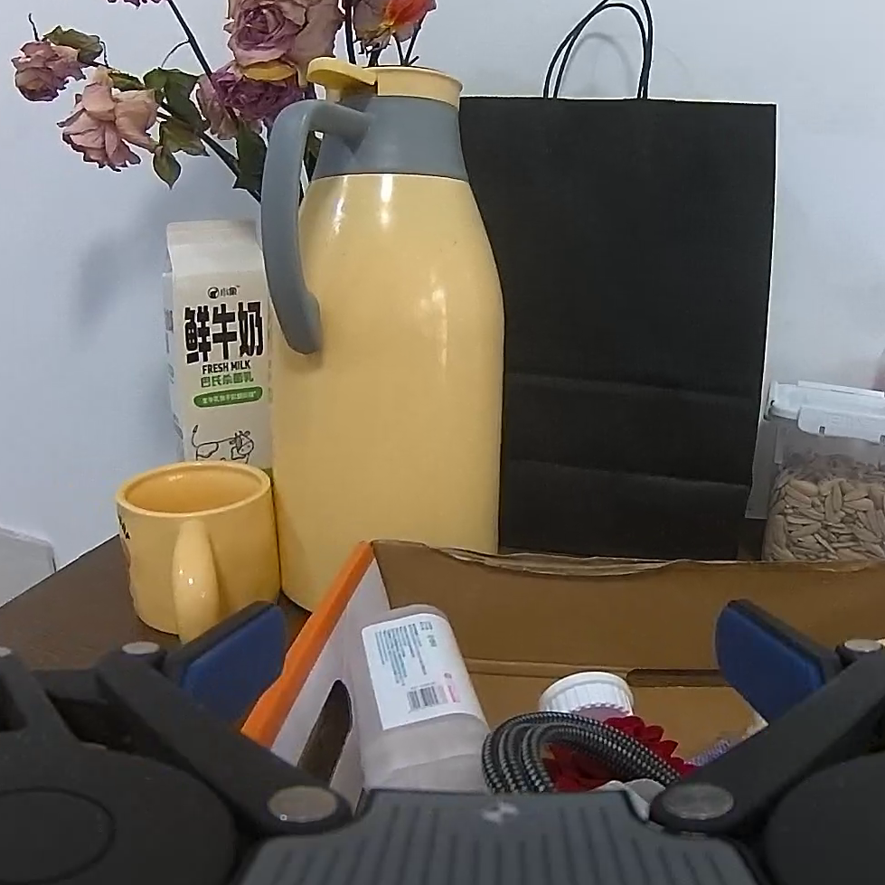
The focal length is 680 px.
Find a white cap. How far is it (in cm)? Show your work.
Position in the image: (595, 695)
Endpoints: (541, 696), (631, 696)
Size in the image = 631 - 541 = 90 px
Real size ≈ 3.7 cm
Depth = focal length · real size / size in the image = 680 · 3.7 / 90 = 28.0 cm
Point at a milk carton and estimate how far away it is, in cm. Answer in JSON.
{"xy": [218, 311], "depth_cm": 43.7}
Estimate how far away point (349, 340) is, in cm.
33.1
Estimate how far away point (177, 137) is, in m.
0.421
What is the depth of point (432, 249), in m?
0.340
